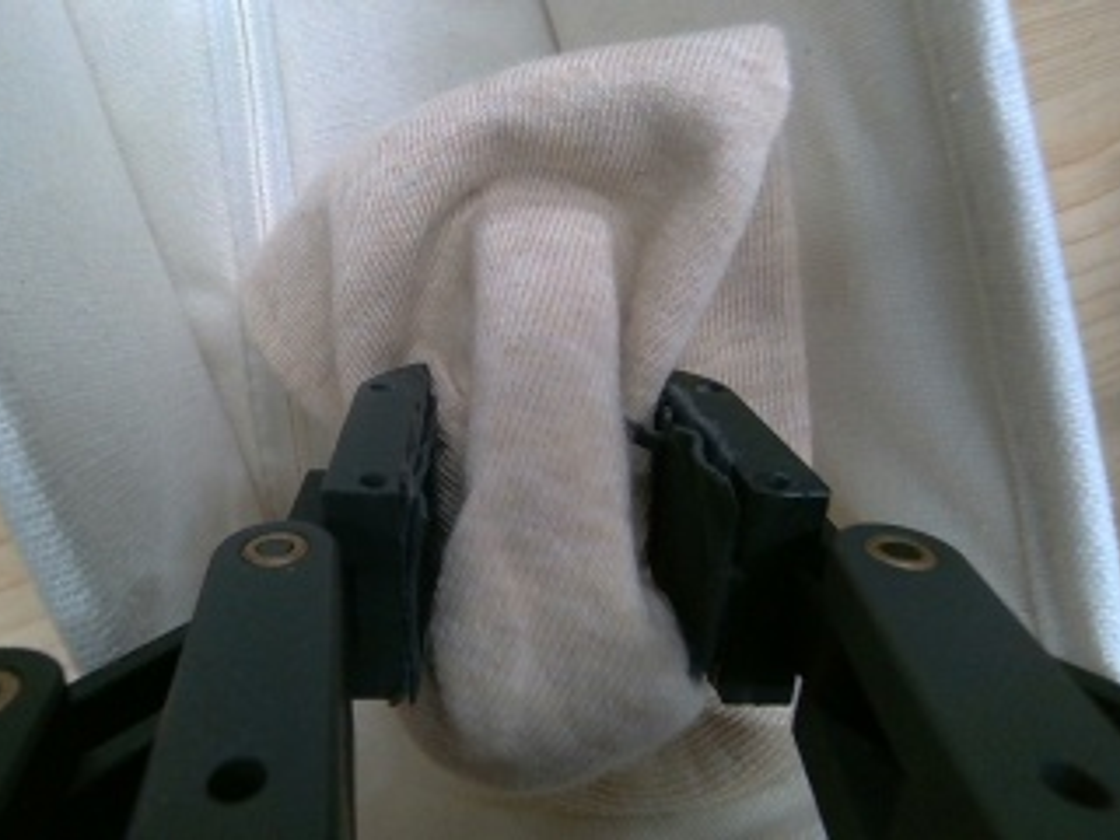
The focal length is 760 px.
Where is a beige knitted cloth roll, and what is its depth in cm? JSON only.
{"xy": [540, 243], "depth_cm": 9.5}
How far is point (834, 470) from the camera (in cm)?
10.3
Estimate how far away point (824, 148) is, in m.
0.092
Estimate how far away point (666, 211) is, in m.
0.098
